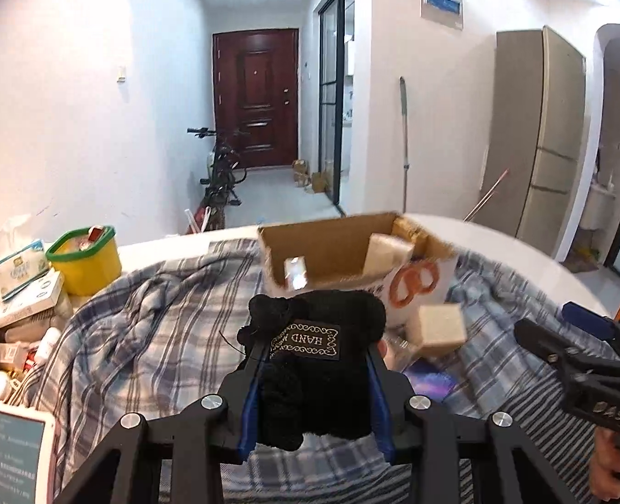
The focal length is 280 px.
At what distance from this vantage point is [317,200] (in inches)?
115.87

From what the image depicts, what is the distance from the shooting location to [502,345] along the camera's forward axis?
0.277 metres

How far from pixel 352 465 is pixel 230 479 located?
0.342ft

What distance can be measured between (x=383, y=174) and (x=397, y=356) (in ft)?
5.059

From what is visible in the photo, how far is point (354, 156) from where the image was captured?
1792 mm

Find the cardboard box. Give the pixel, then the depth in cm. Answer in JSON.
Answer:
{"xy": [339, 251], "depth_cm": 40.3}

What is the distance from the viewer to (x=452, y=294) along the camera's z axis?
0.334 meters

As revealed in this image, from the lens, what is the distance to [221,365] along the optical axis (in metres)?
0.284

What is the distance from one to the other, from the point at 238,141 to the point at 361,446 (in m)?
4.244

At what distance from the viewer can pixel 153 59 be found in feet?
4.090

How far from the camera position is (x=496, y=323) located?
0.314 metres

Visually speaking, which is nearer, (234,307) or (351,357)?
(351,357)

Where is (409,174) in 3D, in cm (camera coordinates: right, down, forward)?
(62.6, -49.6, 166.3)

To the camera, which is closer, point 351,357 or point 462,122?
point 351,357

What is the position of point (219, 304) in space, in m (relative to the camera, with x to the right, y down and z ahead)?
(-0.127, 0.072, 0.374)

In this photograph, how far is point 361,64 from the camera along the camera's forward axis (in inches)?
56.12

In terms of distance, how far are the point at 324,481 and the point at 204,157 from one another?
3211 millimetres
